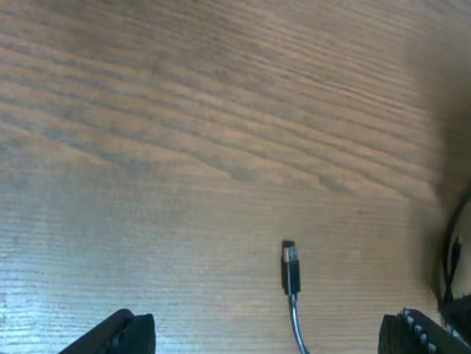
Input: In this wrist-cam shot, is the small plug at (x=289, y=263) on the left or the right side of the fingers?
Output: I'm going with right.
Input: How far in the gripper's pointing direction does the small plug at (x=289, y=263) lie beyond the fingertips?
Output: 20.4 centimetres forward.
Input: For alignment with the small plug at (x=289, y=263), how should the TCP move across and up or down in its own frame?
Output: It's 1.7 centimetres right and 13.0 centimetres down.
